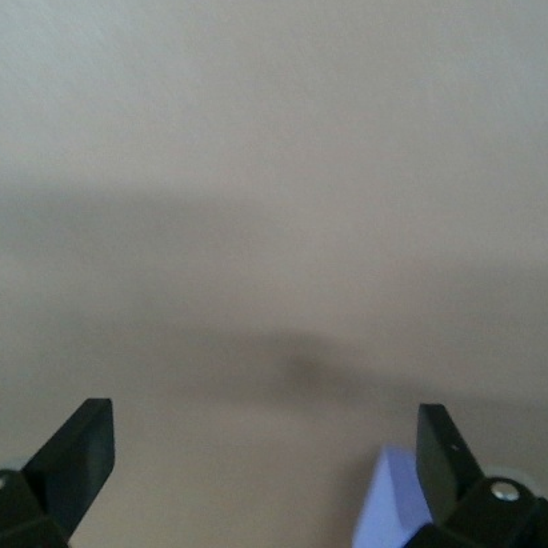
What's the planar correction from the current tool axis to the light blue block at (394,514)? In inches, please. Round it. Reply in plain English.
The in-plane displacement from the gripper axis to the light blue block at (394,514) amounts to 2 in right and 3 in down.
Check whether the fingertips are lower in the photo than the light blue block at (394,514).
No.
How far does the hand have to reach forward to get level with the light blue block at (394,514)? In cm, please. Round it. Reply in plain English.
Ignoring sideways offset, the light blue block at (394,514) is ahead of the fingertips along the gripper's pointing direction by 7 cm.
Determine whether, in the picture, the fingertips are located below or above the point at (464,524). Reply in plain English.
The fingertips appear above the point at (464,524) in the picture.
